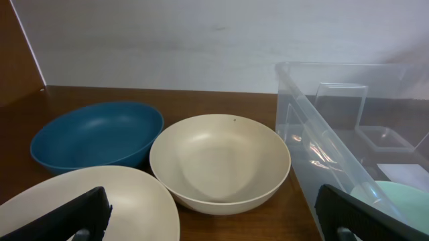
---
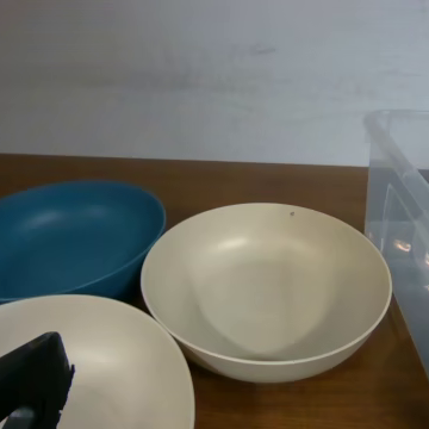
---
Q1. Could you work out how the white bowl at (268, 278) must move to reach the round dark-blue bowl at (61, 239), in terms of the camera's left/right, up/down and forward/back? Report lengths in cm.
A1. 23.0 cm to the left, then 3.5 cm up, then 5.0 cm forward

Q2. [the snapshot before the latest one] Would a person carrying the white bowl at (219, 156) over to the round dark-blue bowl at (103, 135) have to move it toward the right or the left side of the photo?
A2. left

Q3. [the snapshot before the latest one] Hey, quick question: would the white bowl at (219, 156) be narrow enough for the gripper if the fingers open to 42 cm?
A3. yes

